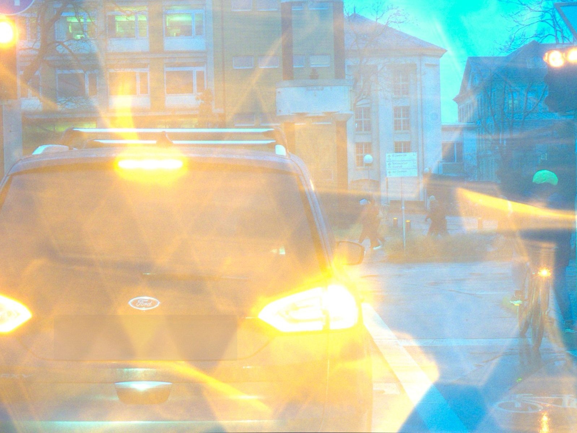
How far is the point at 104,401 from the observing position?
467cm

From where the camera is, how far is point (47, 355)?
4.67m

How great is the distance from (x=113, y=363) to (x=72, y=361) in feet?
0.51

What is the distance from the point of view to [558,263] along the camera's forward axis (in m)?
12.2

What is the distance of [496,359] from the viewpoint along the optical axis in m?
12.5

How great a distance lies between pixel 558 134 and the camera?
40.8 ft

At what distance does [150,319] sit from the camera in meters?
4.73

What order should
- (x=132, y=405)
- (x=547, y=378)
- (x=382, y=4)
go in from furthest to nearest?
(x=382, y=4)
(x=547, y=378)
(x=132, y=405)

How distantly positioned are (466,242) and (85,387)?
834 cm

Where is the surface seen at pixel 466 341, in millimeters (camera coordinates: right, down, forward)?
(1807, 1263, 12542)

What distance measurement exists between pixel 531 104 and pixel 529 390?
9.40ft

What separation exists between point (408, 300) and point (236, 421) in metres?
8.03

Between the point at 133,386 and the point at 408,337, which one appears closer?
the point at 133,386

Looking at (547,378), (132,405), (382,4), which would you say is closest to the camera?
(132,405)

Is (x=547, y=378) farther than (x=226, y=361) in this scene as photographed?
Yes

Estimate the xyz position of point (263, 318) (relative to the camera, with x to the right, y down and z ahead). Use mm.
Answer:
(-98, 391, 4759)

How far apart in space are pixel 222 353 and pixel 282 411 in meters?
0.32

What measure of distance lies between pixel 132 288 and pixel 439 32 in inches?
458

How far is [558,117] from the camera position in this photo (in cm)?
1243

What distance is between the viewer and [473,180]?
1261 cm

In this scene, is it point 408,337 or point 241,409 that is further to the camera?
point 408,337

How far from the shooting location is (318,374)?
474cm

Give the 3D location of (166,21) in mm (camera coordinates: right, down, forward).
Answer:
(-1255, -1993, 12742)
